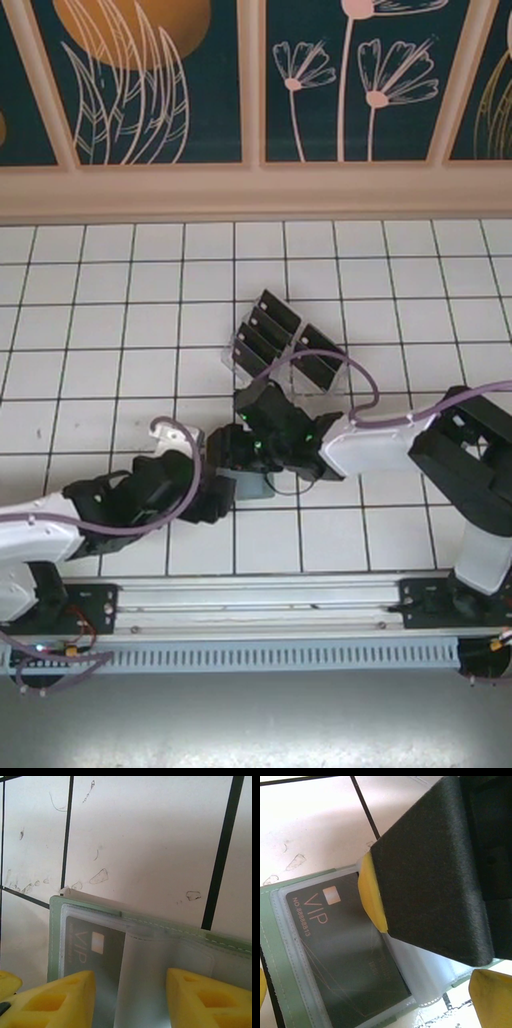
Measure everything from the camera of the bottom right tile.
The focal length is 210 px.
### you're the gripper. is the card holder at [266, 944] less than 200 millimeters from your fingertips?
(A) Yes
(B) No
A

